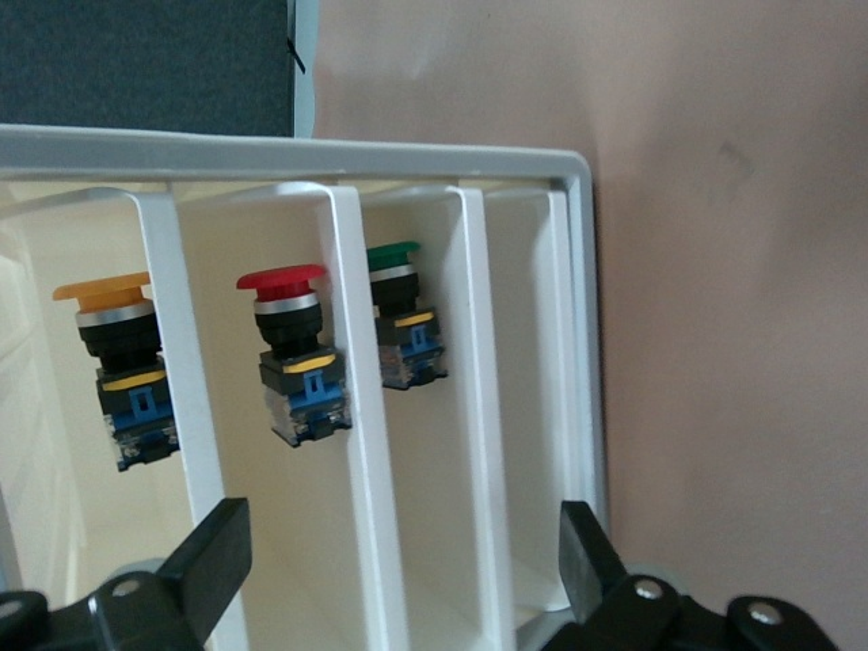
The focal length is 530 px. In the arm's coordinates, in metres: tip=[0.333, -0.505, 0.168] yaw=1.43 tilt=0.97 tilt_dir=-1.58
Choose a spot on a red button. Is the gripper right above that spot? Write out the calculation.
Red button: pixel (296, 350)
Where the gripper would land: (703, 411)
Gap right in the picture ≈ -0.095 m
Gap up in the picture ≈ 0.040 m
Picture right, in the arm's axes = (cos(yaw), sin(yaw)) = (cos(1.43), sin(1.43)) = (0.140, 0.990)
Picture up, in the arm's axes = (-sin(yaw), cos(yaw)) = (-0.990, 0.140)
Move = gap right × picture right + gap up × picture up = -0.095 × (0.140, 0.990) + 0.040 × (-0.990, 0.140) = (-0.053, -0.088) m
New position = tip + move = (0.333, -0.505) + (-0.053, -0.088) = (0.280, -0.593) m
Length of the move = √((-0.053)² + (-0.088)²) = 0.103 m
Lined up (within 0.02 m)? 0.103 ≥ 0.02, so no
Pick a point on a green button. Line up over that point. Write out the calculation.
Green button: pixel (403, 316)
Where the gripper would land: (703, 411)
Gap right in the picture ≈ -0.107 m
Gap up in the picture ≈ 0.047 m
Picture right, in the arm's axes = (cos(yaw), sin(yaw)) = (cos(1.43), sin(1.43)) = (0.140, 0.990)
Picture up, in the arm's axes = (-sin(yaw), cos(yaw)) = (-0.990, 0.140)
Move = gap right × picture right + gap up × picture up = -0.107 × (0.140, 0.990) + 0.047 × (-0.990, 0.140) = (-0.062, -0.099) m
New position = tip + move = (0.333, -0.505) + (-0.062, -0.099) = (0.271, -0.604) m
Length of the move = √((-0.062)² + (-0.099)²) = 0.117 m
Already lined up (within 0.02 m)? 0.117 ≥ 0.02, so no
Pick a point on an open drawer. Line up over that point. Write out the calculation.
Open drawer: pixel (448, 408)
Where the gripper would land: (703, 411)
Gap right in the picture ≈ -0.095 m
Gap up in the picture ≈ -0.005 m
Picture right, in the arm's axes = (cos(yaw), sin(yaw)) = (cos(1.43), sin(1.43)) = (0.140, 0.990)
Picture up, in the arm's axes = (-sin(yaw), cos(yaw)) = (-0.990, 0.140)
Move = gap right × picture right + gap up × picture up = -0.095 × (0.140, 0.990) + (-0.005) × (-0.990, 0.140) = (-0.008, -0.095) m
New position = tip + move = (0.333, -0.505) + (-0.008, -0.095) = (0.325, -0.600) m
Length of the move = √((-0.008)² + (-0.095)²) = 0.095 m
Already lined up (within 0.02 m)? 0.095 ≥ 0.02, so no
